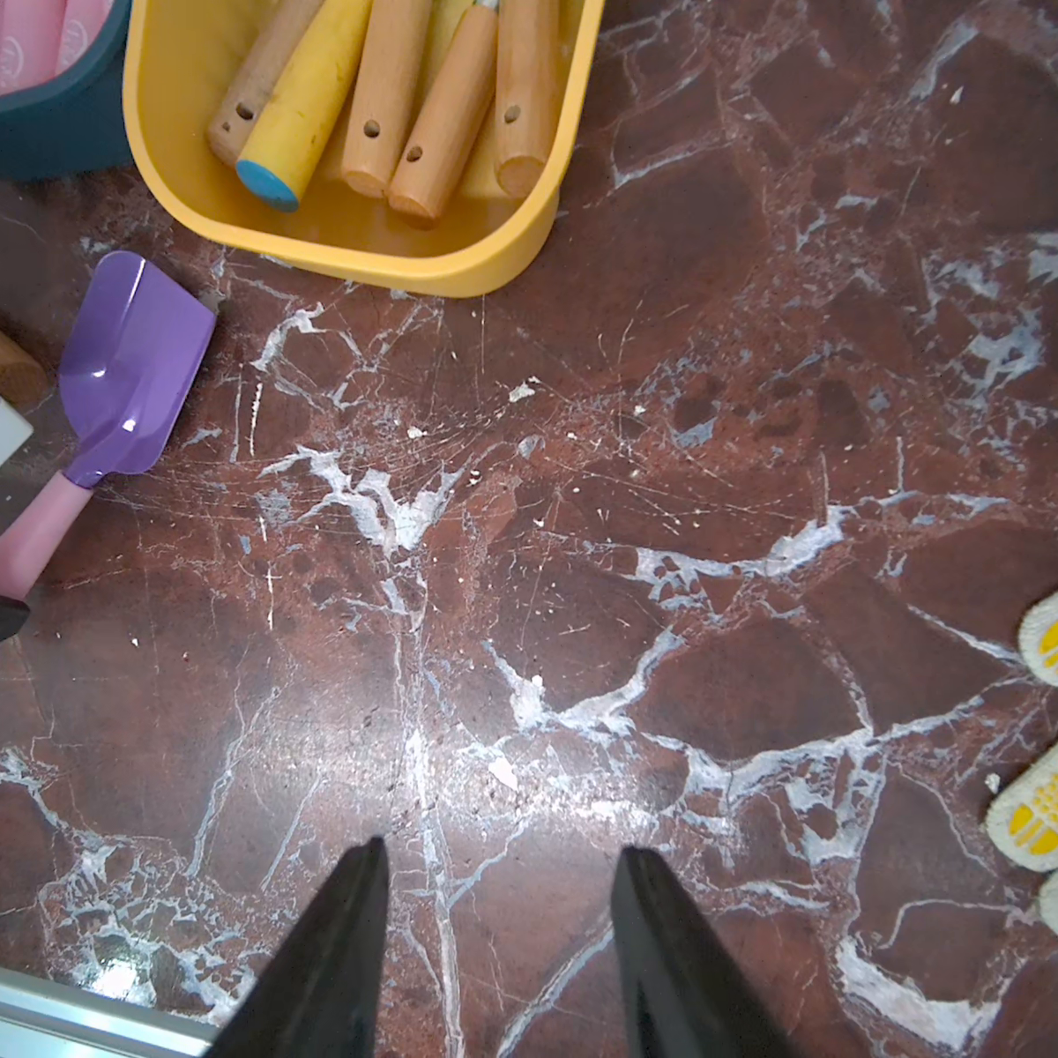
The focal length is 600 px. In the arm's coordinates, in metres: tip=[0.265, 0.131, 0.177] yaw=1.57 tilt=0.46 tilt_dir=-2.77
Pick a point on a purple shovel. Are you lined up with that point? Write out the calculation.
Purple shovel: pixel (143, 324)
Spot straight below the gripper: (569, 639)
Offset right in the picture: about -0.195 m
Offset up in the picture: about 0.131 m
Picture right, in the arm's axes = (cos(yaw), sin(yaw)) = (cos(1.57), sin(1.57)) = (0.001, 1.000)
Picture up, in the arm's axes = (-sin(yaw), cos(yaw)) = (-1.000, 0.001)
Move = offset right * picture right + offset up * picture up = -0.195 * (0.001, 1.000) + 0.131 * (-1.000, 0.001) = (-0.131, -0.195) m
Target = tip + move = (0.265, 0.131) + (-0.131, -0.195) = (0.134, -0.064) m
Length of the move = sqrt((-0.131)^2 + (-0.195)^2) = 0.235 m
Lined up (within 0.02 m)? 0.235 >= 0.02, so no
